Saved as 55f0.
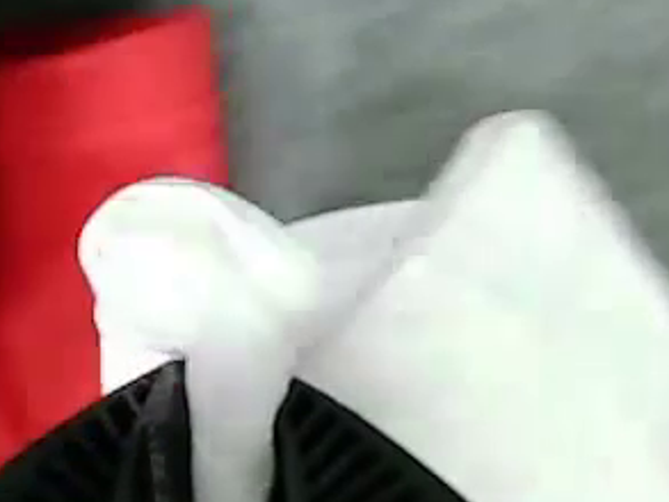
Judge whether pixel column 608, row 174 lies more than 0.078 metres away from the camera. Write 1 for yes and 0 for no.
1
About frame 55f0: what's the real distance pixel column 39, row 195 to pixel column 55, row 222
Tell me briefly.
Estimated: 0.005 metres.
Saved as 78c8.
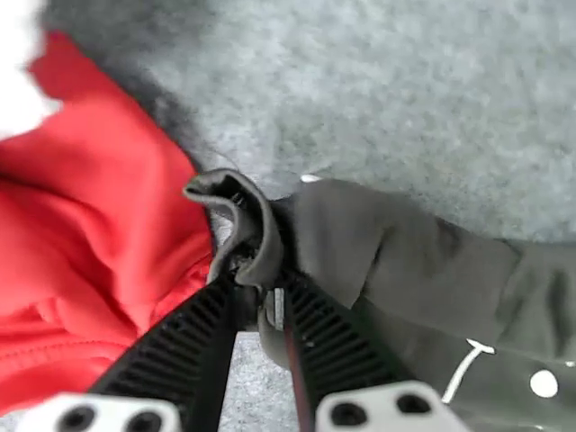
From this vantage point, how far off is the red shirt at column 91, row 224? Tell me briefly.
The red shirt at column 91, row 224 sits about 0.143 metres away.
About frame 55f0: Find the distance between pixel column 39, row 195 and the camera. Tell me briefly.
0.163 metres from the camera.
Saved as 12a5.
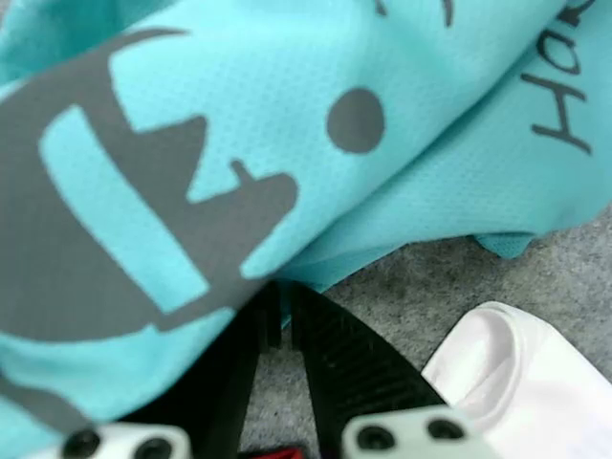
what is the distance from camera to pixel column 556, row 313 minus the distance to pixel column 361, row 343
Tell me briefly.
That's about 0.038 metres.
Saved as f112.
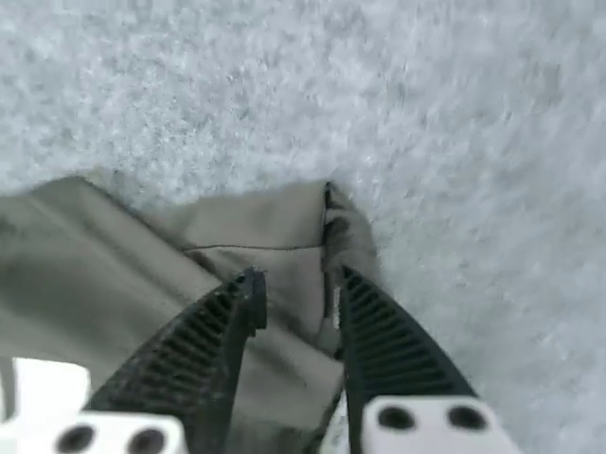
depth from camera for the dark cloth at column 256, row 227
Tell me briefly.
The depth is 0.154 metres.
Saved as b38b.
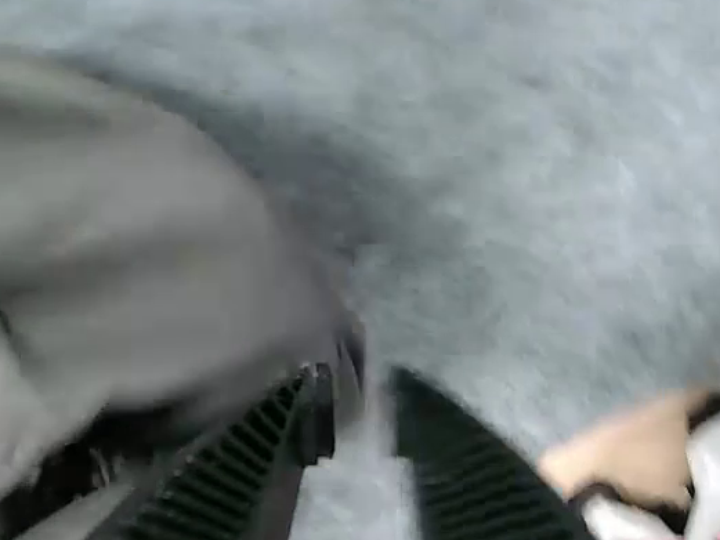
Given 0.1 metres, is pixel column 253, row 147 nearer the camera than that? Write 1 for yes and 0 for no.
0
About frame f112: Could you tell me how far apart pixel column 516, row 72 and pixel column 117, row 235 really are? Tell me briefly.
Approximately 0.158 metres.
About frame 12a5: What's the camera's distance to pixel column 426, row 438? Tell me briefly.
Approximately 0.072 metres.
